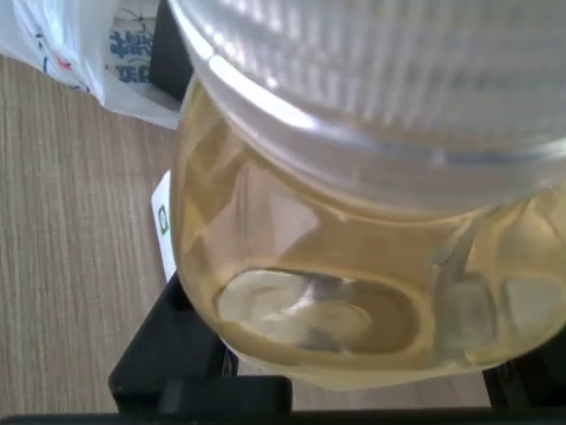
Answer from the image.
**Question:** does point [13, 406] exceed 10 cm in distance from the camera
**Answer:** yep

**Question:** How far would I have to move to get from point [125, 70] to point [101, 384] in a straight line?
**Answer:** approx 23.1 cm

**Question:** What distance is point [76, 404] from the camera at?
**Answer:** Roughly 23.1 cm.

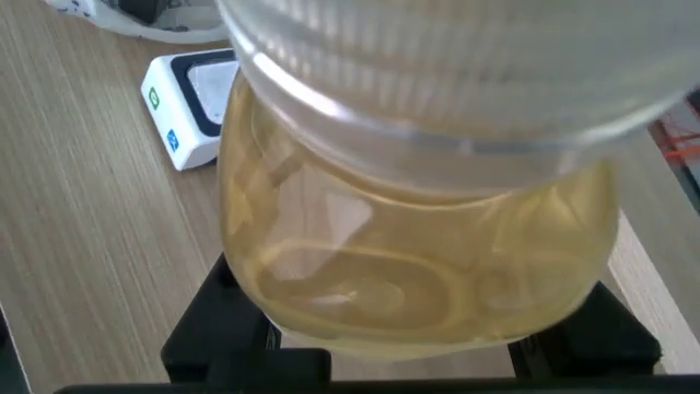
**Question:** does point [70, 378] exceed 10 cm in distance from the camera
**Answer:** yep

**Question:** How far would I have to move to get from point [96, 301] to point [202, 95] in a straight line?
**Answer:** approx 19.8 cm

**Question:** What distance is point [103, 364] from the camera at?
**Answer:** Roughly 27.3 cm.

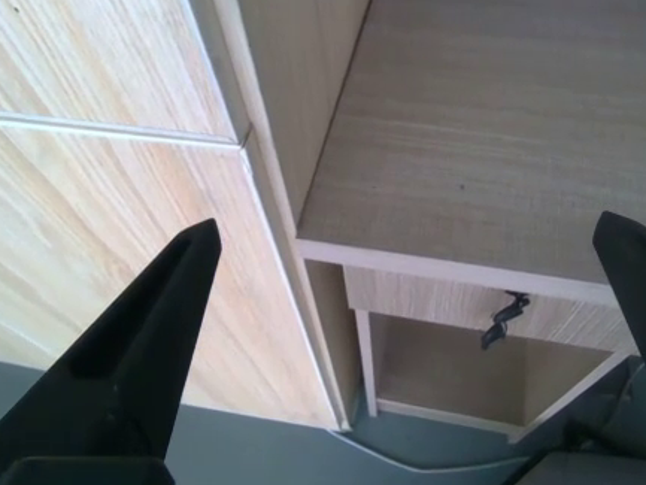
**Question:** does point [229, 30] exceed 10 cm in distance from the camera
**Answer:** yep

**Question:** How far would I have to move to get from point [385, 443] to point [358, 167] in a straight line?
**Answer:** approx 74.7 cm

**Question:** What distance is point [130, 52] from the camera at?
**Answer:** Roughly 24.4 cm.

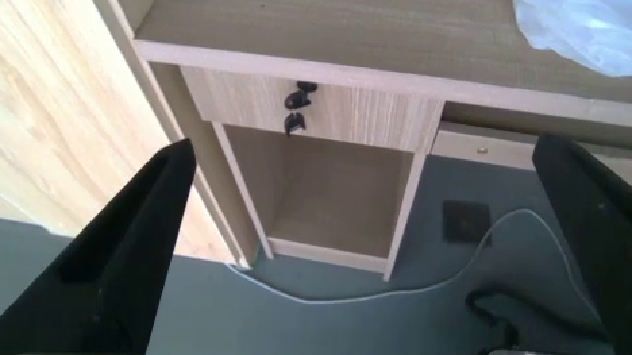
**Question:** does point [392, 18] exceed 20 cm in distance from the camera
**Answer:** yep

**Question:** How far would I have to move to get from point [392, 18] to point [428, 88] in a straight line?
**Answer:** approx 9.2 cm

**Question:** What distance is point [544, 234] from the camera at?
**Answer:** Roughly 110.9 cm.

